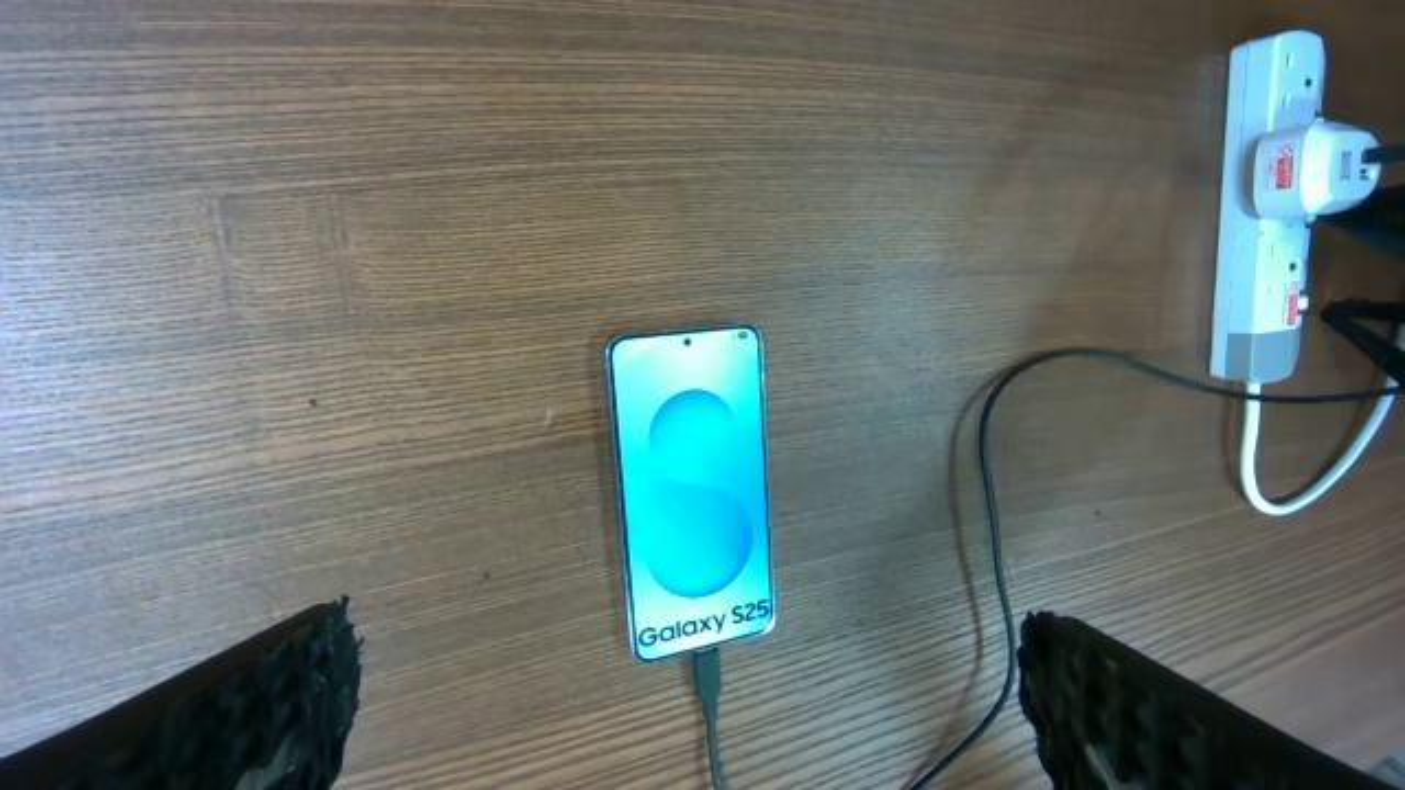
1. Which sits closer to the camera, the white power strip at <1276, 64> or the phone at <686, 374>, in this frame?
The phone, by the look of it.
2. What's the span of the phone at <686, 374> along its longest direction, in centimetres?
It measures roughly 14.3 centimetres.
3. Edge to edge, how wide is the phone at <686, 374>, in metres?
Roughly 0.068 metres.
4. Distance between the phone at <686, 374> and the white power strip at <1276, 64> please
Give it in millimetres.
It's about 404 millimetres.
